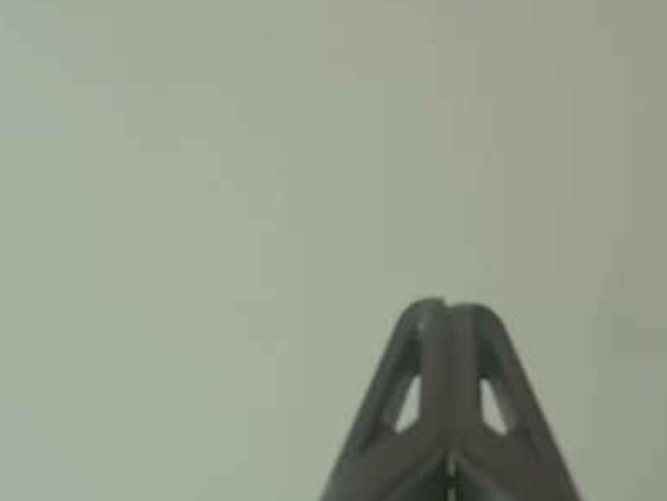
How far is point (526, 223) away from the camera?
2.296ft

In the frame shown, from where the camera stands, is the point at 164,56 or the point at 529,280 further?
the point at 529,280

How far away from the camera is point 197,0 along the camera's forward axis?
0.625 meters

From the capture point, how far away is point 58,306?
0.735m

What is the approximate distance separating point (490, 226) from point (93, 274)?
1.118 feet

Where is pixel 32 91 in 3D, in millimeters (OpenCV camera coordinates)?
(-227, -121, 654)

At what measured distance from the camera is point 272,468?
0.819 meters

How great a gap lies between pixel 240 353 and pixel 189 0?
31.0 centimetres

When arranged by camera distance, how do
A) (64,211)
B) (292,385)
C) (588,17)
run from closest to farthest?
(588,17) < (64,211) < (292,385)

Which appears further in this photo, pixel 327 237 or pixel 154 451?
pixel 154 451

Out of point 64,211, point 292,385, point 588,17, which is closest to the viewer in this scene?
point 588,17

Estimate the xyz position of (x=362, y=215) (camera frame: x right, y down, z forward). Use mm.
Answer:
(26, -30, 699)

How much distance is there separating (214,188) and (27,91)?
157 mm

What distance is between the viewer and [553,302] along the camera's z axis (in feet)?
2.416

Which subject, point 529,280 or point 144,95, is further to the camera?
point 529,280

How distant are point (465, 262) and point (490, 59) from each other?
17.9 cm

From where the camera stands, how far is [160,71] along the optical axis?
64.8 centimetres

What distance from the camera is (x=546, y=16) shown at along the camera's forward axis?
61.9 cm

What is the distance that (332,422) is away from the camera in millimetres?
794

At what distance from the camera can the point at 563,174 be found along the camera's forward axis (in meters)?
0.678

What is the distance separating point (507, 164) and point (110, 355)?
1.276 feet

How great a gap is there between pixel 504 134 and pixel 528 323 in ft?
0.606

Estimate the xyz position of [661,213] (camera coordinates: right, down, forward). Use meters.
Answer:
(0.285, -0.032, 0.692)
